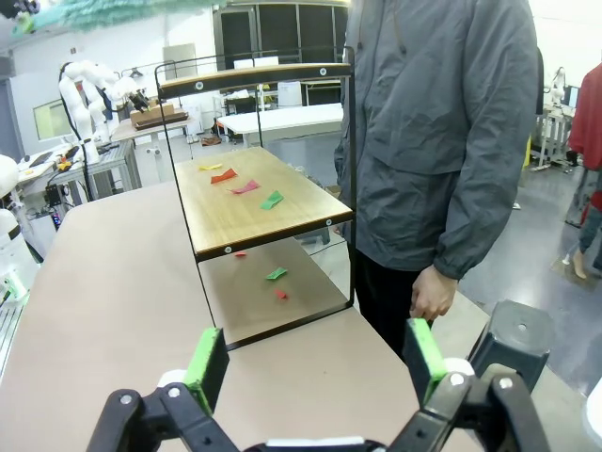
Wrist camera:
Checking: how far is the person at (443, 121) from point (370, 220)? approx. 23 centimetres
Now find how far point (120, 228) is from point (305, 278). approx. 53 centimetres
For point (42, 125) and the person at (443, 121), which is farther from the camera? point (42, 125)
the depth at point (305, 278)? approx. 59 centimetres
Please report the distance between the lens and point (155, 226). approx. 79 centimetres
